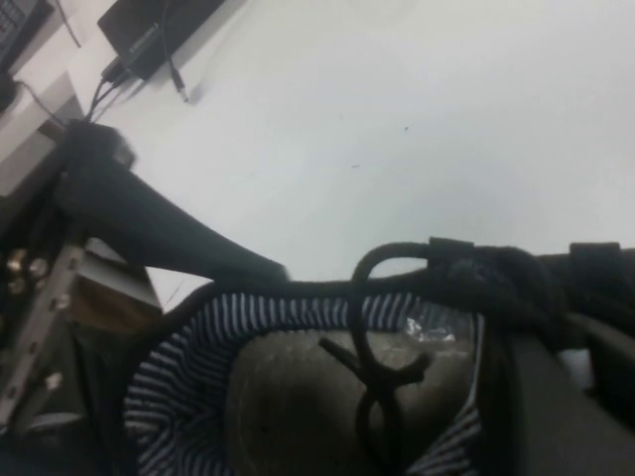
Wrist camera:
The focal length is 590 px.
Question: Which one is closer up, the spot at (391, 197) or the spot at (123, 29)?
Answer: spot at (391, 197)

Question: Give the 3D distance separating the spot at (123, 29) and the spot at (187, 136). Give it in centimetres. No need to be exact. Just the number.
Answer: 19

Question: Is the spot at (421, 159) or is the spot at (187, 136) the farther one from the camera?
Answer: spot at (187, 136)

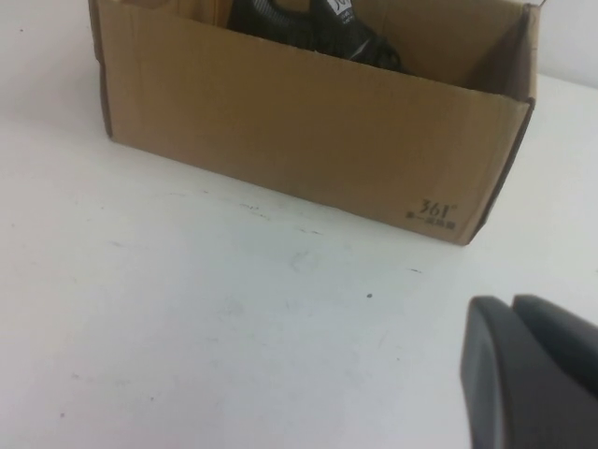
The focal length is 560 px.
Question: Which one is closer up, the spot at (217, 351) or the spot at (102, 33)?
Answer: spot at (217, 351)

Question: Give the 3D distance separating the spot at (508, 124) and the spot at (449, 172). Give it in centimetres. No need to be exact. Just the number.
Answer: 5

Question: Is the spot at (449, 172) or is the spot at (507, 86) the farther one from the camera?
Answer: spot at (507, 86)

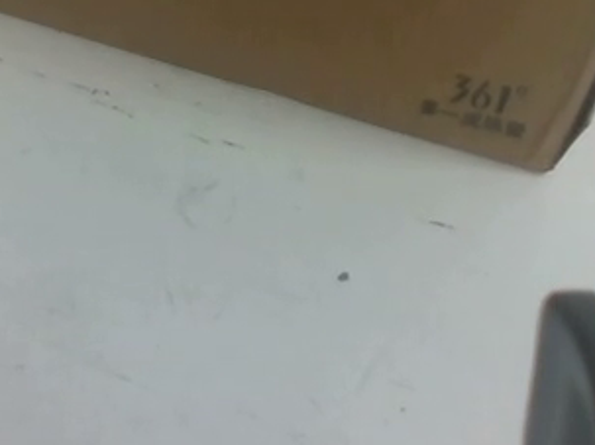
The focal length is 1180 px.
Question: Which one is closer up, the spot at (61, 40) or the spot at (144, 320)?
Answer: spot at (144, 320)

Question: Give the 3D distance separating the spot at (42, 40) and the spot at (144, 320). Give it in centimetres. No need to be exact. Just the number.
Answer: 15

